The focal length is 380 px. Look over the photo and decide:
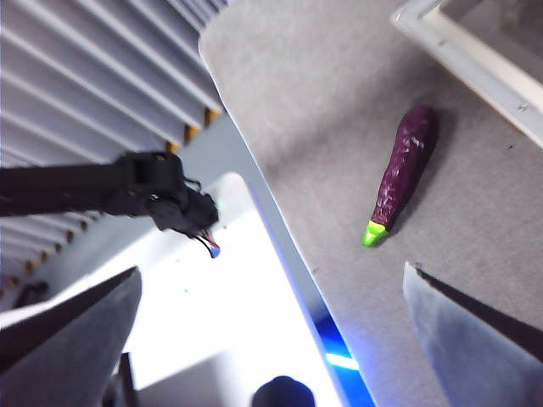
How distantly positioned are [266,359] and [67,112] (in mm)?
1434

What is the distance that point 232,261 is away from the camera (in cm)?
52.0

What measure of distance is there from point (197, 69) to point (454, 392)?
168.9cm

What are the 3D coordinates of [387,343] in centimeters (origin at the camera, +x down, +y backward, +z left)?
(14.5, -39.1, -11.1)

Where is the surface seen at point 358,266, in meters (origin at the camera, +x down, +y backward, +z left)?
(0.073, -0.433, -0.091)

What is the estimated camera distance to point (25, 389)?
7.5 centimetres

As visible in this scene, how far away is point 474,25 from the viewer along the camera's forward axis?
0.468 metres

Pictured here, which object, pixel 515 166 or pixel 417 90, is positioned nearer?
pixel 515 166

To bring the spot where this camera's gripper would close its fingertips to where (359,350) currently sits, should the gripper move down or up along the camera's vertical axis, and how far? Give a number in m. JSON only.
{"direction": "down", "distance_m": 0.130}

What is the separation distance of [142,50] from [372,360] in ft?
4.668

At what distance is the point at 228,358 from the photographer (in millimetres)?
473

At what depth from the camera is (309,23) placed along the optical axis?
60.3cm

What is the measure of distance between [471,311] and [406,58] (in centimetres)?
46.6

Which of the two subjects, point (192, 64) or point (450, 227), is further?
point (192, 64)

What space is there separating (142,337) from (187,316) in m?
0.084

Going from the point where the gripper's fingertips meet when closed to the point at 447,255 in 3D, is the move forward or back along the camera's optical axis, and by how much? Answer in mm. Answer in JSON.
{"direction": "forward", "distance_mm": 257}

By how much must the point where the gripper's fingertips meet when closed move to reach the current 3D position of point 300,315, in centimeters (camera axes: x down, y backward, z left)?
(10.8, -31.5, -2.6)

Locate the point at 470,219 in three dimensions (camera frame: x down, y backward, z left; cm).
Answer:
(1.7, -39.2, -19.6)

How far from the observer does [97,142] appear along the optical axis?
169.8 cm

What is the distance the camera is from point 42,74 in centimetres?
138.2

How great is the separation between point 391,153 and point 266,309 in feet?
0.780

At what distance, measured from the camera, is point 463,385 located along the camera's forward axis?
0.330 feet

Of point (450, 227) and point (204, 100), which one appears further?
point (204, 100)

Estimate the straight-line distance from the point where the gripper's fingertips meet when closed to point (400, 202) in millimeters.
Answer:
310

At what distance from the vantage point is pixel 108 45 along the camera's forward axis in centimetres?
139.2

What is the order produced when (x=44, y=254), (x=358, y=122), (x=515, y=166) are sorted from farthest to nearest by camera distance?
(x=44, y=254), (x=358, y=122), (x=515, y=166)

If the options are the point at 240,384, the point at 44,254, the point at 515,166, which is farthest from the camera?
the point at 44,254
